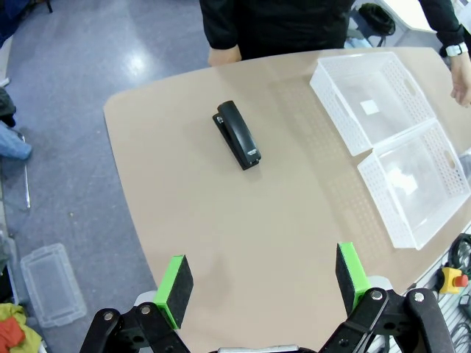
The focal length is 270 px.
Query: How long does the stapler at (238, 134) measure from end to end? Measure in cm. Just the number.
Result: 11.7
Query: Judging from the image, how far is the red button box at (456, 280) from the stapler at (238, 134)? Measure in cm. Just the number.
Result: 76.0
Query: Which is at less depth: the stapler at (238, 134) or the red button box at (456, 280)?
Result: stapler
